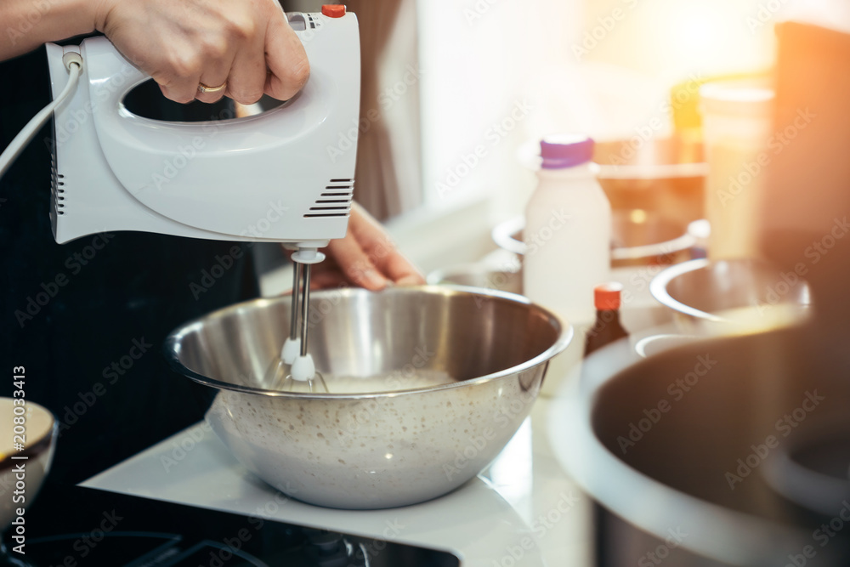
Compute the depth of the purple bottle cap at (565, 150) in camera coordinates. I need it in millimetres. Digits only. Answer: 952
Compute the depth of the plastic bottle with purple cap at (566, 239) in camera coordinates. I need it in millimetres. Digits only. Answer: 968
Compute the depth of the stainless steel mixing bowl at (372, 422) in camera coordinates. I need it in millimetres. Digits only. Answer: 717
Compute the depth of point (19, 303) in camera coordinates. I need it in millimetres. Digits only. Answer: 807
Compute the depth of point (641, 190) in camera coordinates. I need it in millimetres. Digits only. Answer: 1265
